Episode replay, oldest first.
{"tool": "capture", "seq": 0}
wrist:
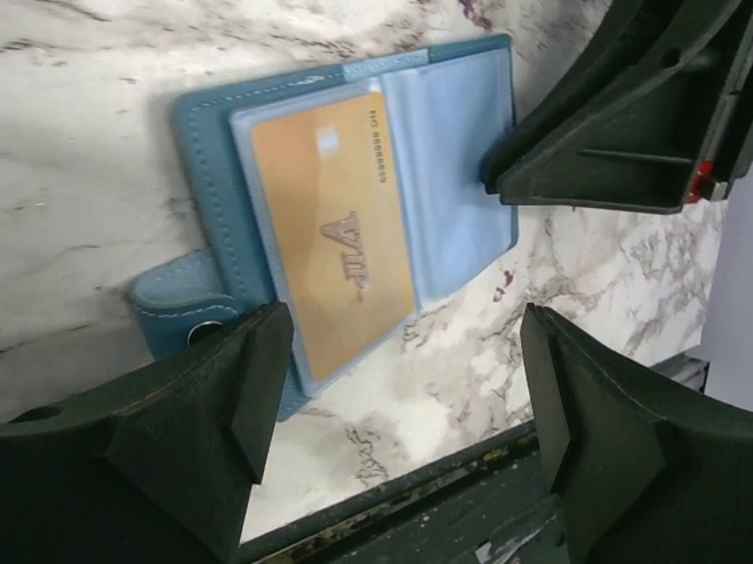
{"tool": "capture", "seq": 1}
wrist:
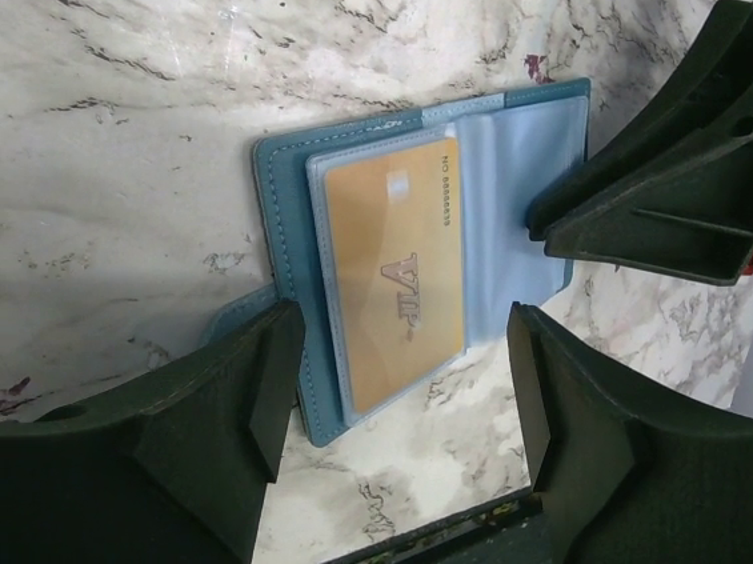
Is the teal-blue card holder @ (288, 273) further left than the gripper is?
Yes

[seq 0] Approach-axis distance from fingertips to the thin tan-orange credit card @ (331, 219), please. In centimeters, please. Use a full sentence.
In the gripper's forward direction, the gap from the tips to the thin tan-orange credit card @ (331, 219) measures 3.3 centimetres.

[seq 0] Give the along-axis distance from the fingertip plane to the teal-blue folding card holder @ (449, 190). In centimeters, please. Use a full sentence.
In the gripper's forward direction, the gap from the tips to the teal-blue folding card holder @ (449, 190) measures 7.4 centimetres.

